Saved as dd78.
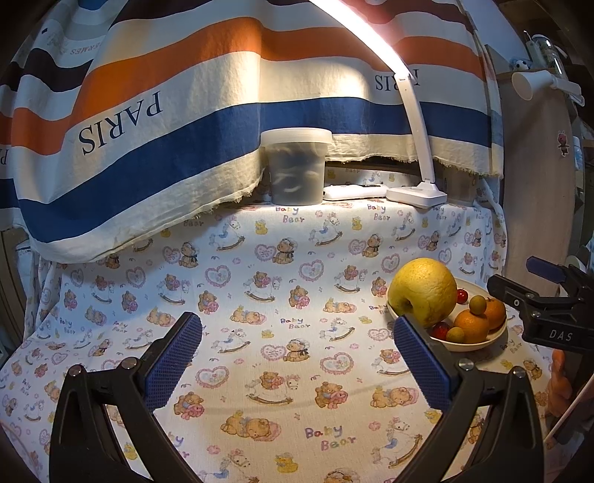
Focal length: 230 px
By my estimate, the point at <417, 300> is 225mm from the camera.
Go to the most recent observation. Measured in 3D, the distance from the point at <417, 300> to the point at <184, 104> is 349mm.
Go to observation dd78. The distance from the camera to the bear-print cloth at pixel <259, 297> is 315mm.
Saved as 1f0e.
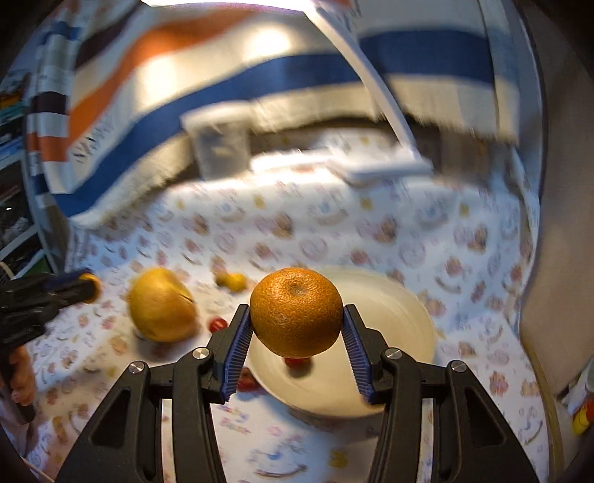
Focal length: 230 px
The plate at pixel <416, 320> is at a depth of 221mm.
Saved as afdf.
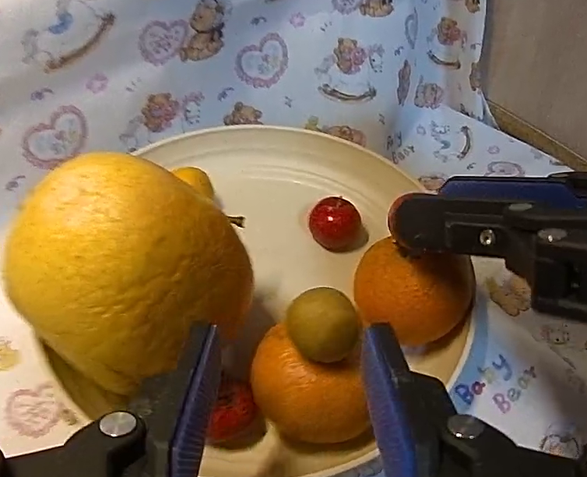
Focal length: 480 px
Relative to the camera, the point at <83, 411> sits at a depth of 150mm.
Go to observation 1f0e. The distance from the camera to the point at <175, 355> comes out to 215mm.
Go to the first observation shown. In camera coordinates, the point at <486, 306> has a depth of 192mm.
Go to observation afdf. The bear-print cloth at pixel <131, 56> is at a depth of 218mm.
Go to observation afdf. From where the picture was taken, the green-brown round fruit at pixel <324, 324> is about 141mm away.
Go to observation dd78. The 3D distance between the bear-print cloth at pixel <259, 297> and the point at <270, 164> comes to 189mm.
